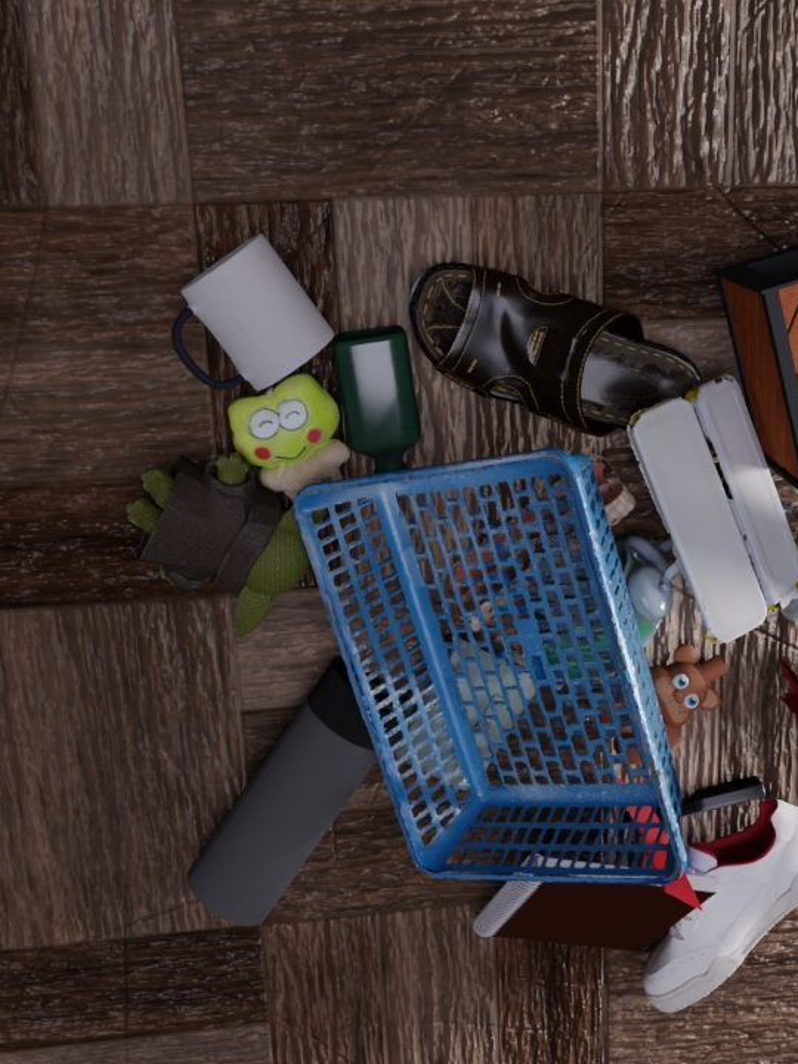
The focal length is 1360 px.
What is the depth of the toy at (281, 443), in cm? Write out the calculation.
Opposite edges: (236, 451), (338, 405)
True span across the line of sight ≈ 9.4 cm
Apparent span = √((338 − 236)² + (451 − 405)²) = 112 px
Distance from the camera = focal length × true span ÷ apparent span = 1360 × 9.4 ÷ 112 = 114.1 cm
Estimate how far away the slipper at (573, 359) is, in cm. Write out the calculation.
Opposite edges: (411, 293), (697, 387)
True span across the line of sight ≈ 25.1 cm
Apparent span = √((697 − 411)² + (387 − 293)²) = 301 px
Distance from the camera = focal length × true span ÷ apparent span = 1360 × 25.1 ÷ 301 = 113.4 cm
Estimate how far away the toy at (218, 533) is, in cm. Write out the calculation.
Opposite edges: (152, 468), (284, 593)
True span across the line of sight ≈ 15.1 cm
Apparent span = √((284 − 152)² + (593 − 468)²) = 182 px
Distance from the camera = focal length × true span ÷ apparent span = 1360 × 15.1 ÷ 182 = 112.8 cm
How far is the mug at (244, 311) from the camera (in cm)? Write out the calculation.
Opposite edges: (185, 366), (300, 283)
True span across the line of sight ≈ 11.2 cm
Apparent span = √((300 − 185)² + (366 − 283)²) = 142 px
Distance from the camera = focal length × true span ÷ apparent span = 1360 × 11.2 ÷ 142 = 107.3 cm
